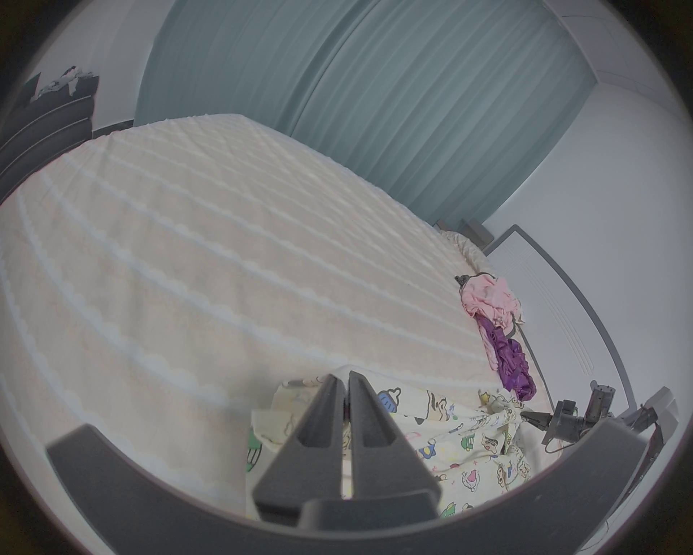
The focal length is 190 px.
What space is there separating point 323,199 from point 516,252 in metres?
1.457

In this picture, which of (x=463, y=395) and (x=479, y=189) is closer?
(x=463, y=395)

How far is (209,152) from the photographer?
35.8cm

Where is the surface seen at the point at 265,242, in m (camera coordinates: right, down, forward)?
(-0.122, -0.053, 0.276)

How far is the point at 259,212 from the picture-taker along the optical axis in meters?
0.315

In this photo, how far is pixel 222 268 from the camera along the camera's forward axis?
0.207 meters

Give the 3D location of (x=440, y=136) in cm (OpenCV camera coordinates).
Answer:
(66.1, -97.1, 101.7)

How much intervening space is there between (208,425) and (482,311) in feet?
2.281

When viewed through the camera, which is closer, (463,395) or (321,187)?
(463,395)

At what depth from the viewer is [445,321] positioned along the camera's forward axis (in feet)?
1.393

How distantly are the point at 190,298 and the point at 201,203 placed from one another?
0.180 m

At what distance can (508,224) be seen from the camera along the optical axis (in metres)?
1.225

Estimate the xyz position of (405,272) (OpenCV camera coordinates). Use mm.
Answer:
(155, -13, 470)

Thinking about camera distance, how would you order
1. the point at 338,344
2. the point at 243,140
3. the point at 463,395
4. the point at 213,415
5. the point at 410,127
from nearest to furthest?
1. the point at 213,415
2. the point at 338,344
3. the point at 463,395
4. the point at 243,140
5. the point at 410,127

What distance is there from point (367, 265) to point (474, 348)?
37.1 cm

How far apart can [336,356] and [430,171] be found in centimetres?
145.7

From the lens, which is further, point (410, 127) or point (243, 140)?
point (410, 127)

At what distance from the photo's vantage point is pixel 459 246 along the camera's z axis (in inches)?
44.20

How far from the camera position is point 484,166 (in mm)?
1126

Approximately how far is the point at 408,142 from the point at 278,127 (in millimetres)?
888

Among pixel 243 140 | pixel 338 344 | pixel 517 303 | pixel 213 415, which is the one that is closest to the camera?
pixel 213 415

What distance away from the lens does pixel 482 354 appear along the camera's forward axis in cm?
43.1

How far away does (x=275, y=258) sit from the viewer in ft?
0.877
